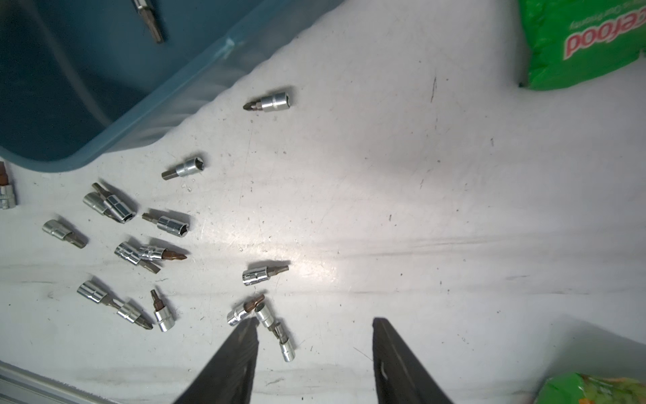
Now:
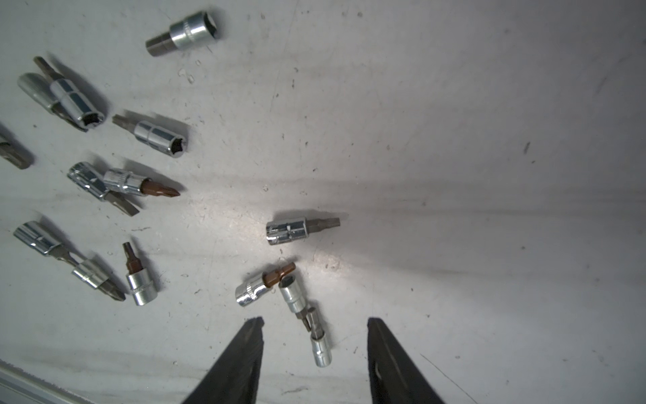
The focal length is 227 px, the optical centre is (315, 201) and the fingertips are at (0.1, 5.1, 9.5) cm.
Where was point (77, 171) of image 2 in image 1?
[121, 249]
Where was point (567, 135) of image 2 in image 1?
[411, 210]
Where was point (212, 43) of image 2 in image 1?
[200, 171]
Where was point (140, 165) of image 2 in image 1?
[160, 240]
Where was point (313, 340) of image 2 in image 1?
[281, 344]
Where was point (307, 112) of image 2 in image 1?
[261, 205]
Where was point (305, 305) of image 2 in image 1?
[273, 321]
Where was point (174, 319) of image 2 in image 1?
[187, 338]
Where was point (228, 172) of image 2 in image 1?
[216, 241]
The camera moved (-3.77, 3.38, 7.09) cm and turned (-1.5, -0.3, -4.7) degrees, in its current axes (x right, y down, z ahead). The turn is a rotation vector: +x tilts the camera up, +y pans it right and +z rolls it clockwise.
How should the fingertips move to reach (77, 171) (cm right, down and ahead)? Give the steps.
Match in image 1: (121, 249)
Lens distortion: small, but non-square pixels can throw off triangulation
Depth by eye ≈ 12.1 cm
Right of the camera ≈ -12.8 cm
Down from the camera ≈ -1.5 cm
Offset = (right, down, depth) − fingertips = (-12.8, -1.5, 12.1) − (0.1, 5.1, 9.5) = (-12.9, -6.6, 2.6) cm
Would the fingertips close on that exact spot? no
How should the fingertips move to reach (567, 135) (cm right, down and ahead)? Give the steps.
Match in image 1: (411, 210)
Lens distortion: small
Corrected for the turn = (411, 210) rotated by (1.5, 0.3, 4.7) degrees = (411, 212)
Parallax in x = 411 − 567 = -156 px
Pixels from centre = 411 − 315 = 96 px
Depth = (focal length × move right − pixels from centre × move ahead) ÷ parallax = (227 × (-3.77) − 96 × 7.09) ÷ (-156) = (-855.79 − 680.64) ÷ (-156) = -1536.43 ÷ (-156) = 9.8 cm
Right of the camera ≈ 10.9 cm
Down from the camera ≈ -2.7 cm
Offset = (right, down, depth) − fingertips = (10.9, -2.7, 9.8) − (0.1, 5.1, 9.5) = (10.8, -7.8, 0.3) cm
Would the fingertips close on that exact spot? no
